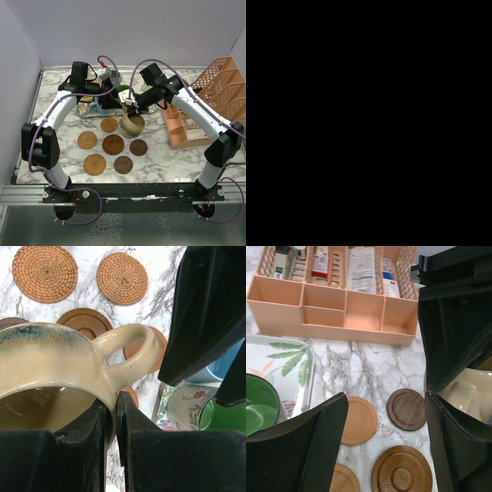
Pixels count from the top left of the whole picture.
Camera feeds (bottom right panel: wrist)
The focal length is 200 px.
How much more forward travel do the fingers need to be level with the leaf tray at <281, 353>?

197 mm

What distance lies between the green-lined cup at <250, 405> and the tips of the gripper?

281 mm

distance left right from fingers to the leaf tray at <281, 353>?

left by 214 mm

